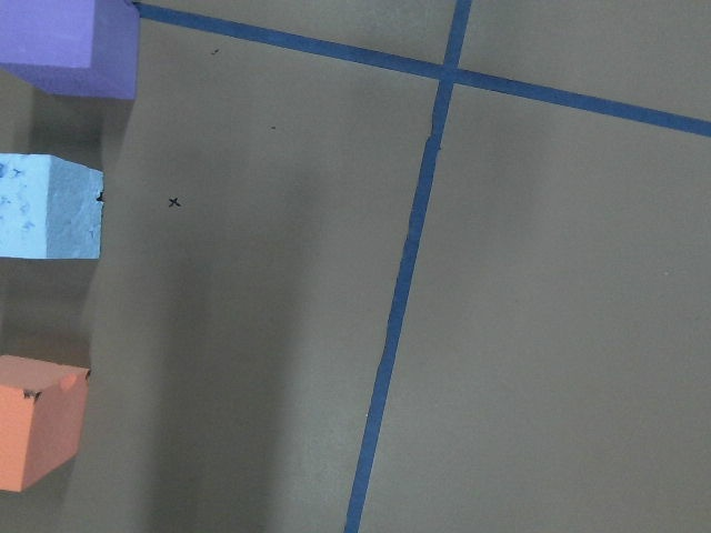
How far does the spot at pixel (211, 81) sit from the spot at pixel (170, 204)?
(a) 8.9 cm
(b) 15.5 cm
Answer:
a
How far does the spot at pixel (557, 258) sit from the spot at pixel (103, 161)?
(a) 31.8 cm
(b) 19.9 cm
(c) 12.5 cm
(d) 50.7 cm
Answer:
a
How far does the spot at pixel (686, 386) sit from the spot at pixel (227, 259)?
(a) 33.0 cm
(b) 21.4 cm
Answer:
a
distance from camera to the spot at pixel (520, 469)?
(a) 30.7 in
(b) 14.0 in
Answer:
b
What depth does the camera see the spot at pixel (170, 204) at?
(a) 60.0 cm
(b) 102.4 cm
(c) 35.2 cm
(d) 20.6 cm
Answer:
c
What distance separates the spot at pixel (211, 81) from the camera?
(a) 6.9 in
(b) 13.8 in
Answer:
b
